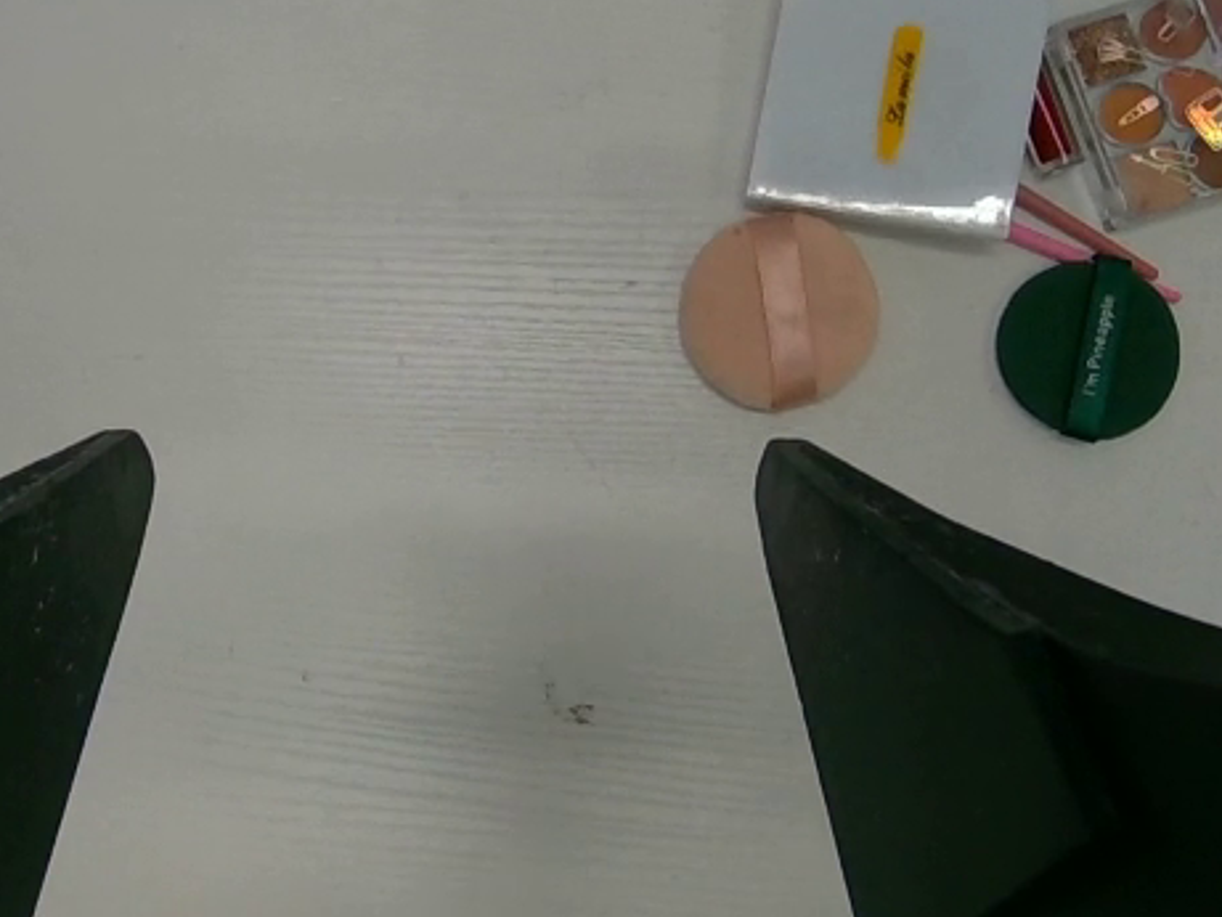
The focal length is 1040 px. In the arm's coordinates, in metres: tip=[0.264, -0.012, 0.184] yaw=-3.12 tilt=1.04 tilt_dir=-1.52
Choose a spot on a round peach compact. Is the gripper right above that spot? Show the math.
Round peach compact: at (780, 295)
Going straight down, the gripper lands at: (508, 480)
Error right in the picture ≈ 0.080 m
Error up in the picture ≈ 0.053 m
Picture right, in the arm's axes = (cos(yaw), sin(yaw)) = (cos(-3.12), sin(-3.12)) = (-1.000, -0.022)
Picture up, in the arm's axes = (-sin(yaw), cos(yaw)) = (0.022, -1.000)
Move = error right × picture right + error up × picture up = 0.080 × (-1.000, -0.022) + 0.053 × (0.022, -1.000) = (-0.079, -0.055) m
New position = tip + move = (0.264, -0.012) + (-0.079, -0.055) = (0.185, -0.067) m
Distance to move = √((-0.079)² + (-0.055)²) = 0.096 m
Lined up (within 0.02 m)? 0.096 ≥ 0.02, so no
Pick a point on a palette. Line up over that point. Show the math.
Palette: at (1194, 83)
Going straight down, the gripper lands at: (508, 480)
Error right in the picture ≈ 0.208 m
Error up in the picture ≈ 0.119 m
Picture right, in the arm's axes = (cos(yaw), sin(yaw)) = (cos(-3.12), sin(-3.12)) = (-1.000, -0.022)
Picture up, in the arm's axes = (-sin(yaw), cos(yaw)) = (0.022, -1.000)
Move = error right × picture right + error up × picture up = 0.208 × (-1.000, -0.022) + 0.119 × (0.022, -1.000) = (-0.205, -0.124) m
New position = tip + move = (0.264, -0.012) + (-0.205, -0.124) = (0.059, -0.136) m
Distance to move = √((-0.205)² + (-0.124)²) = 0.240 m
Lined up before the move (within 0.02 m)? 0.240 ≥ 0.02, so no
